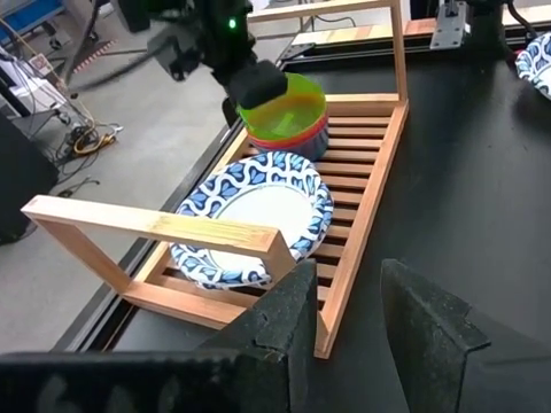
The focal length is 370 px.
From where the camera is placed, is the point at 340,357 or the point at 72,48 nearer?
the point at 340,357

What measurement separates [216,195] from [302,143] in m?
0.13

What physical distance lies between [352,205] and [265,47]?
10.198 ft

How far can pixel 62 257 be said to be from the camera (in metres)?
2.03

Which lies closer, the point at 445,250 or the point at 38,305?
the point at 445,250

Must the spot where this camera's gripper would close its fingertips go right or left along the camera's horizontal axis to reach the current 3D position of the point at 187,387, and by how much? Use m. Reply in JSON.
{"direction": "left", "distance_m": 0.030}

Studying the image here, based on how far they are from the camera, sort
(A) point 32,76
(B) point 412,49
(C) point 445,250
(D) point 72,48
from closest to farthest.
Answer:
1. (C) point 445,250
2. (B) point 412,49
3. (A) point 32,76
4. (D) point 72,48

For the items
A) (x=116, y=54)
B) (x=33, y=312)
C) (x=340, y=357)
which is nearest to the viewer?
(x=340, y=357)

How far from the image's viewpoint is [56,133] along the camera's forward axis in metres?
3.12

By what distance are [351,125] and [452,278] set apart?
0.29 m

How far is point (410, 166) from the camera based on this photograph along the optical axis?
468 millimetres

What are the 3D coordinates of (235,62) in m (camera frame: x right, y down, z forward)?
(-0.044, -0.165, 0.434)

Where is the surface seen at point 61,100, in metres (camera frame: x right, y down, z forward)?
(-1.769, -0.884, 3.288)

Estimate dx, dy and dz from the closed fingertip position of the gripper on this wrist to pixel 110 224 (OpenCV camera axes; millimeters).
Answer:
(-143, -7, 181)

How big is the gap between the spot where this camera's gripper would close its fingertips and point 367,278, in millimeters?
290

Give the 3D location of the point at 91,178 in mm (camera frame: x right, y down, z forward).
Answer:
(-1183, -181, 2540)

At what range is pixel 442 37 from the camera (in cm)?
62.9

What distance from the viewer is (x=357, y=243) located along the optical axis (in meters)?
0.39

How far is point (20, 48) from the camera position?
10.464ft

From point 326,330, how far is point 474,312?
0.29m

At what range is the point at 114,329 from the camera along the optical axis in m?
0.44

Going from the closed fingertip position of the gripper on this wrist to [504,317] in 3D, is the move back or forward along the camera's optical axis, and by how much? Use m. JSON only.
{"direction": "forward", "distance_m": 0.201}

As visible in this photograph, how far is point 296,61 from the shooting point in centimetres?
74.8

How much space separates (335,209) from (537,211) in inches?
8.72

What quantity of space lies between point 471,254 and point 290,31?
11.087 ft

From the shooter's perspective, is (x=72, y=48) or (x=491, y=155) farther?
(x=72, y=48)

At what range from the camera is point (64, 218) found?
0.32 m
